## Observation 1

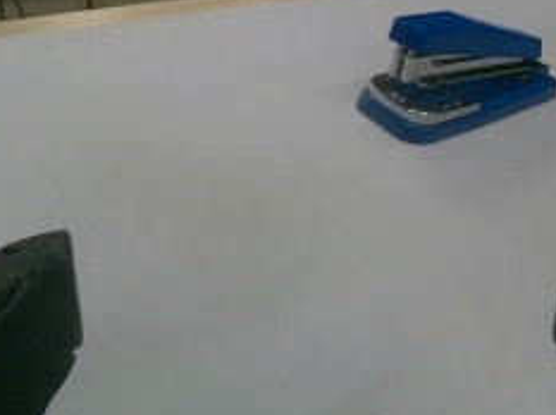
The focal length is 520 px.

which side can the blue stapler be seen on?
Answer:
right
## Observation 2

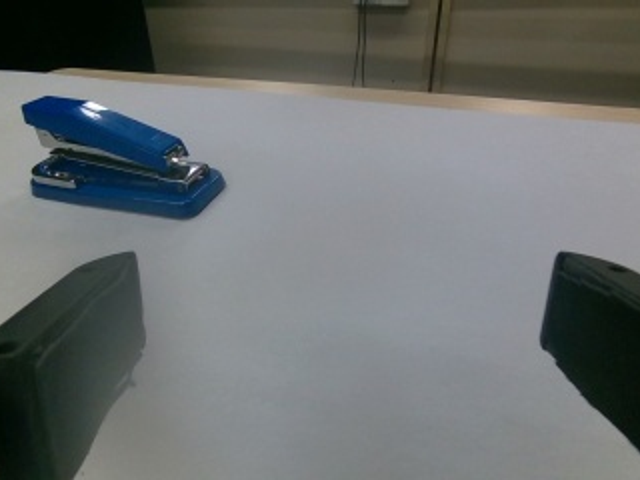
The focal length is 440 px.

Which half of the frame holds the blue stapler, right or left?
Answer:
left
